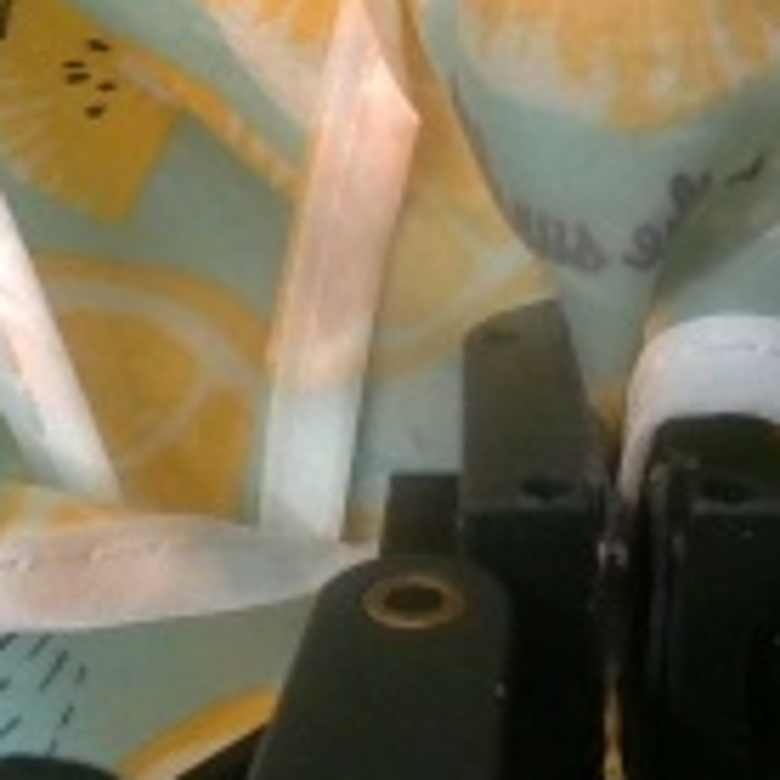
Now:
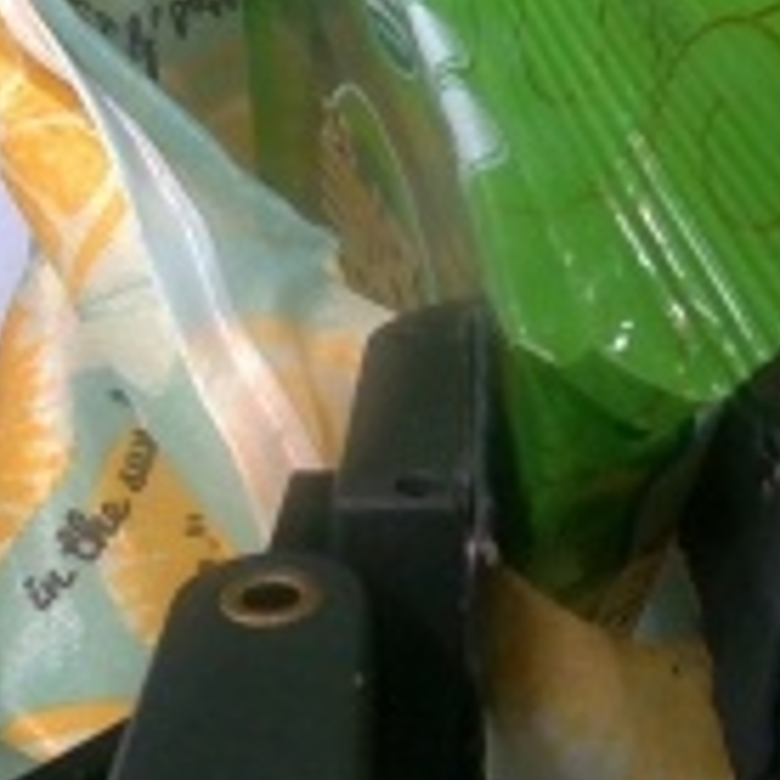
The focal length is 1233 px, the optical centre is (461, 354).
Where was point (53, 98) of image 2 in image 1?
out of view
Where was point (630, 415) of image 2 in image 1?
moved
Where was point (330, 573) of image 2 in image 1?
on the gripper
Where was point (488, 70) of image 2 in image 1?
out of view
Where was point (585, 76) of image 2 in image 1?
out of view
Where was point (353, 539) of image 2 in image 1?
on the gripper
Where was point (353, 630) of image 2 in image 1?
on the gripper
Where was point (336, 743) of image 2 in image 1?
on the gripper
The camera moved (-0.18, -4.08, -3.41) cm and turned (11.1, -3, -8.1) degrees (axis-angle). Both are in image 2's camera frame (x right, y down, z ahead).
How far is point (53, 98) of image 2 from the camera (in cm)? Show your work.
Same point in image 1: out of view, so can't triangulate
Estimated depth ≈ 13.3 cm
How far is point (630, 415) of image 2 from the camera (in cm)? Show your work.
Same point in image 1: it moved, so can't triangulate
Estimated depth ≈ 8.3 cm
